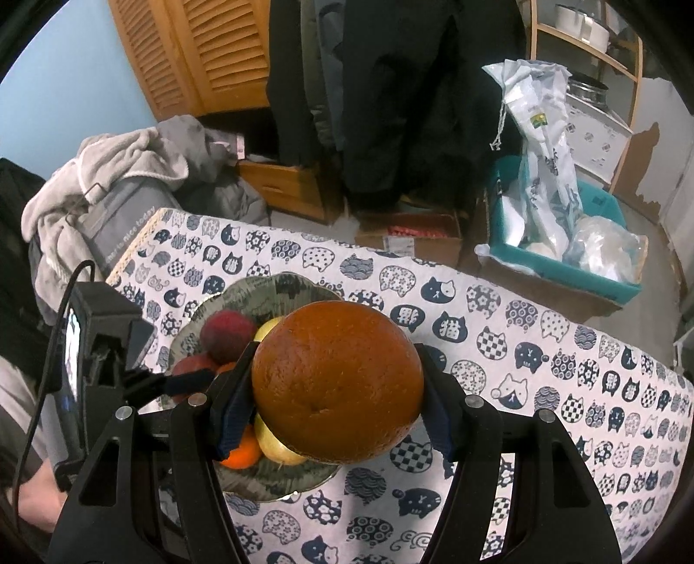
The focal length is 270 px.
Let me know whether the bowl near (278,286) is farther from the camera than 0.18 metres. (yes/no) Yes.
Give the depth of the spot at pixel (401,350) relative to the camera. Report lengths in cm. About 8.0 centimetres.
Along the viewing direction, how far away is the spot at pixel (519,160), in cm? About 41.1 centimetres.
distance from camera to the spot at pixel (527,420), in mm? About 62 millimetres.
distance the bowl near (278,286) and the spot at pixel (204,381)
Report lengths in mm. About 157 millimetres.
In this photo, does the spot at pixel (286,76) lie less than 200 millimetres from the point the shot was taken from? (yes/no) No.
